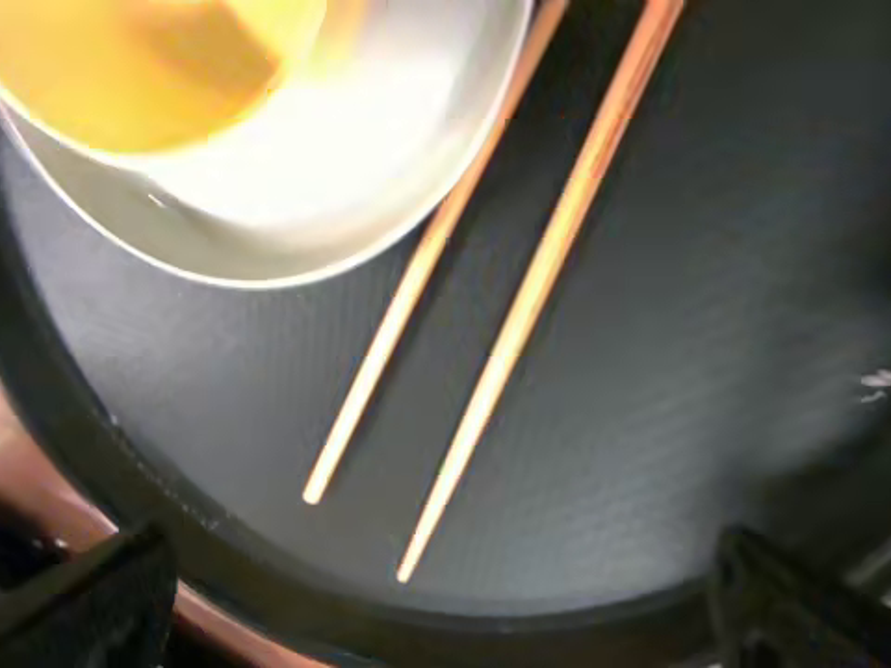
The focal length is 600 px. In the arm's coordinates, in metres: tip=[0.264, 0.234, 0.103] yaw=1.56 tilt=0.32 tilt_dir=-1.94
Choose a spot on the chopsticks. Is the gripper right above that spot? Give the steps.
Chopsticks: pixel (529, 305)
Going straight down, the gripper lands at: (543, 340)
Gap right in the picture ≈ -0.004 m
Gap up in the picture ≈ 0.011 m
Picture right, in the arm's axes = (cos(yaw), sin(yaw)) = (cos(1.56), sin(1.56)) = (0.011, 1.000)
Picture up, in the arm's axes = (-sin(yaw), cos(yaw)) = (-1.000, 0.011)
Move = gap right × picture right + gap up × picture up = -0.004 × (0.011, 1.000) + 0.011 × (-1.000, 0.011) = (-0.011, -0.004) m
New position = tip + move = (0.264, 0.234) + (-0.011, -0.004) = (0.253, 0.230) m
Length of the move = √((-0.011)² + (-0.004)²) = 0.012 m
Lined up (within 0.02 m)? 0.012 < 0.02, so yes
